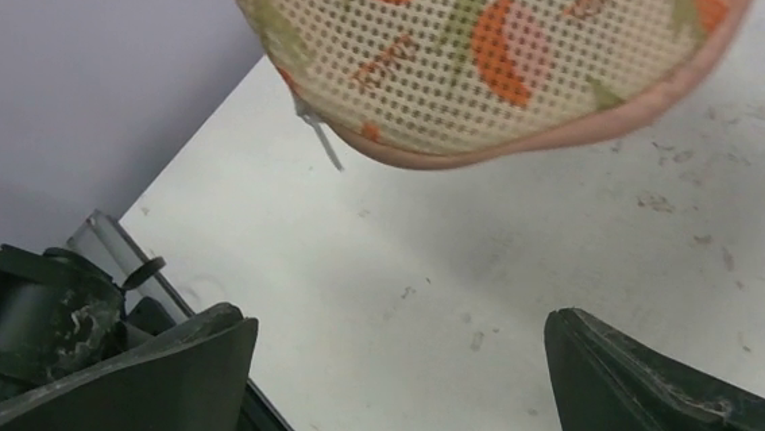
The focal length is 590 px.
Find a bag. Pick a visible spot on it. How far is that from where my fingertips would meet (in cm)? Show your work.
Where the fingertips would meet: at (396, 318), depth ≈ 14.9 cm
Bag: at (475, 18), depth ≈ 15.7 cm
Forward = object depth − fingertip depth = 15.7 − 14.9 = 0.8 cm
Right of the fingertips ≈ 2.1 cm
Down from the fingertips ≈ -7.9 cm
Total distance = √(forward² + right² + down²) = √(0.8² + 2.1² + (-7.9)²) = 8.2 cm
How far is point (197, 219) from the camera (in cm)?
52.9
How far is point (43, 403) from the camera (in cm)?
7.7
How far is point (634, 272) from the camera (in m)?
0.30
